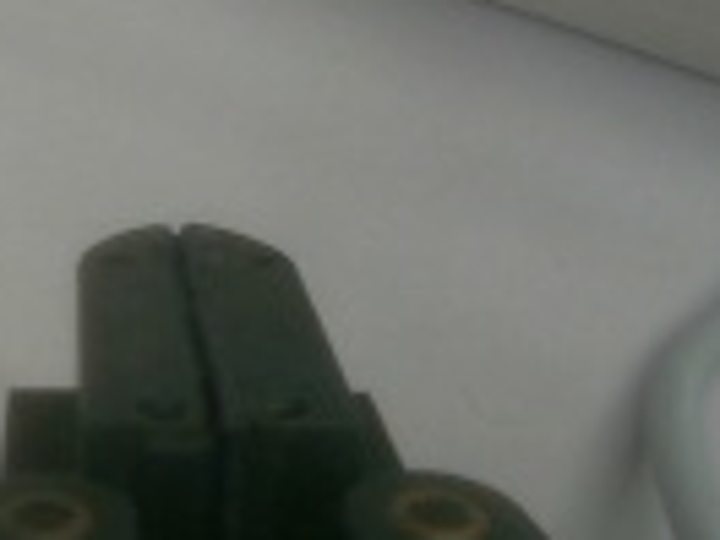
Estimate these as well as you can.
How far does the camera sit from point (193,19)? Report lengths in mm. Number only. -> 174
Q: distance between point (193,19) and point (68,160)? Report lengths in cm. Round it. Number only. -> 3
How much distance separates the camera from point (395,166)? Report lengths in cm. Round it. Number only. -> 18
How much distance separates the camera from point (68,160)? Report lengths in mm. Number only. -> 165
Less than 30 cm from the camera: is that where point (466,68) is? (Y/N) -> Y
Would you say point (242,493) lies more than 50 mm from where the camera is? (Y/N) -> Y
